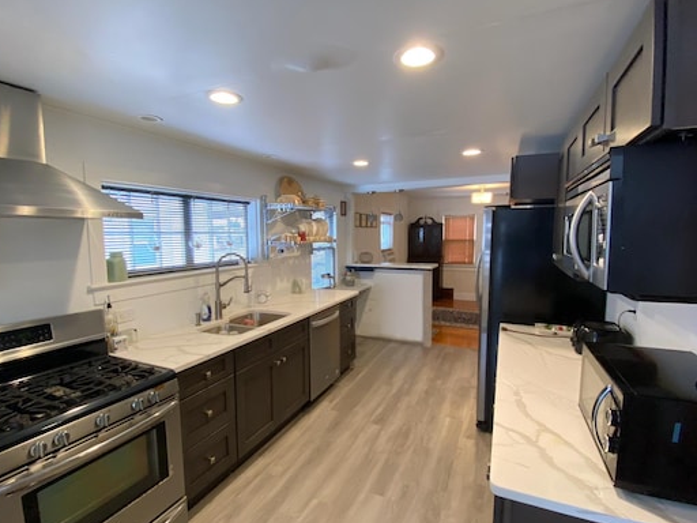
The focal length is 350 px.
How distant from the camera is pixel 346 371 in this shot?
12.7ft

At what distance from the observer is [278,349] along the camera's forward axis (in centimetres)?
260

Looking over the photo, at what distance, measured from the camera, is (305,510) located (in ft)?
6.44

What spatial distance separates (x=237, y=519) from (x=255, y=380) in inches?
30.0

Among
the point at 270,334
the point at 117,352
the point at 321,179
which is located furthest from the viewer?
the point at 321,179

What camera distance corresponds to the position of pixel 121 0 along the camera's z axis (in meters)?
1.02

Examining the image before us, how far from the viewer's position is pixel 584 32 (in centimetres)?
118

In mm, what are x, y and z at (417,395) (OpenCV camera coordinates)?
(653, 1278, 3343)

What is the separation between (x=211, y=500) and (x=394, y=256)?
564 centimetres

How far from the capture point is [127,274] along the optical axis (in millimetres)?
2252

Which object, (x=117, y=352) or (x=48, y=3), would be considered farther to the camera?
(x=117, y=352)

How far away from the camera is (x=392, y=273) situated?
4.89 metres

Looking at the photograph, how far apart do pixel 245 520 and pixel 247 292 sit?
5.57ft

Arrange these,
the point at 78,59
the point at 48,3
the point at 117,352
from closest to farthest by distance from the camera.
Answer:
the point at 48,3 → the point at 78,59 → the point at 117,352

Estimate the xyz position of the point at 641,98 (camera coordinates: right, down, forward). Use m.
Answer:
(0.70, -0.39, 0.85)

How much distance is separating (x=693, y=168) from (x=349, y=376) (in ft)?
11.1

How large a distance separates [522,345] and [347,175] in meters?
2.63

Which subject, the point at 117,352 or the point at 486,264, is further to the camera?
the point at 486,264

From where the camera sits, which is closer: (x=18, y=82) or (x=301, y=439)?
(x=18, y=82)

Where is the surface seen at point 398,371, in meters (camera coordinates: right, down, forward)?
(0.55, 1.22, 3.92)

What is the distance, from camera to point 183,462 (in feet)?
5.96

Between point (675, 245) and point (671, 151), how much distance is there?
23 cm

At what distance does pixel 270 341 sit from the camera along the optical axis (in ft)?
8.23
